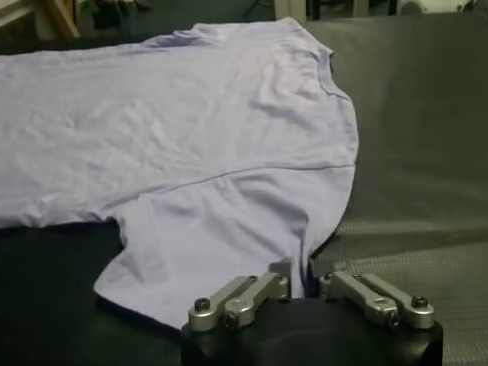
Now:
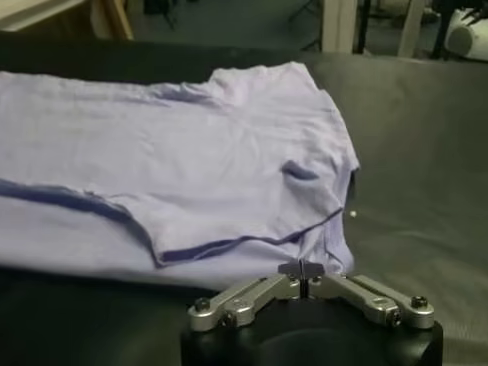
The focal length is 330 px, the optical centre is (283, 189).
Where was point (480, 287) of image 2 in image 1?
[442, 193]
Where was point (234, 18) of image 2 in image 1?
[187, 21]
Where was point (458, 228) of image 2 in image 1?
[417, 150]
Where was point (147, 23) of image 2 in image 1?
[99, 36]
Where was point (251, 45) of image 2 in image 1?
hidden
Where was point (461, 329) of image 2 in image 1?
[429, 229]
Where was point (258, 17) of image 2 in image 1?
[212, 17]
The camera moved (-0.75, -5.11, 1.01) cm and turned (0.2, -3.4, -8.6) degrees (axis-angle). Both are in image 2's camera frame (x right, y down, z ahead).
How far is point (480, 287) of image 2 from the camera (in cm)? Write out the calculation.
Match in image 1: (442, 193)
Lens distortion: small
Without the rotation = (442, 193) rotated by (-0.2, 3.4, 8.6) degrees = (464, 220)
Disparity in y = 220 - 287 = -67 px
Pixels from centre = 220 - 189 = 31 px
Depth = (focal length · move down - pixels from centre · move ahead) / disparity = (330 · (-5.11) - 31 · 1.01) / (-67) = (-1686.3 - 31.31) / (-67) = -1717.61 / (-67) = 25.6 cm
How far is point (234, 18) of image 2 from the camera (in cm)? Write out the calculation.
Match in image 1: (187, 21)
Lens distortion: small
Without the rotation = (187, 21) rotated by (-0.2, 3.4, 8.6) degrees = (234, 14)
Disparity in y = 14 - 18 = -4 px, too small to triangulate
Estimated depth ≈ 319.9 cm
